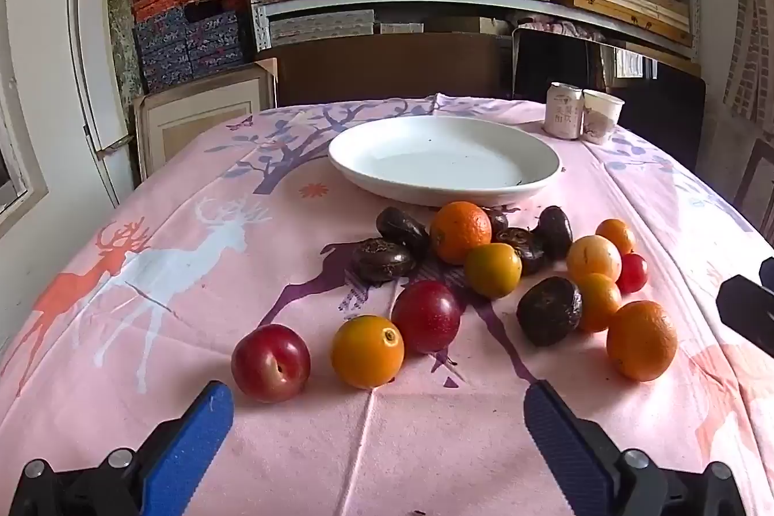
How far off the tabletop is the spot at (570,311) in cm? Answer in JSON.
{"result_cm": 2.5}

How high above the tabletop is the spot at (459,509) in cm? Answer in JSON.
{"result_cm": 0.0}

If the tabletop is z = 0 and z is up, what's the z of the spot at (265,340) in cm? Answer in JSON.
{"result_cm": 3.3}

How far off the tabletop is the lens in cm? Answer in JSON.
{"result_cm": 15.7}

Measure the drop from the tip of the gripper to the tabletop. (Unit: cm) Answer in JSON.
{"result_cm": 4.6}

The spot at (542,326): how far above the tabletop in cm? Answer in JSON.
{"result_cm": 1.5}

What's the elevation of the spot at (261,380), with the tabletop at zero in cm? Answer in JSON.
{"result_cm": 2.5}

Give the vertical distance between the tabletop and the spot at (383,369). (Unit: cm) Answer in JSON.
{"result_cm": 1.8}

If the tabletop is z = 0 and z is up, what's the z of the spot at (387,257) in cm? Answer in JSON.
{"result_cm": 1.8}

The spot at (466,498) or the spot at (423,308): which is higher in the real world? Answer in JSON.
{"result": "spot at (423,308)"}

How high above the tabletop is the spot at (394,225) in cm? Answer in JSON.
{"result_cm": 2.8}

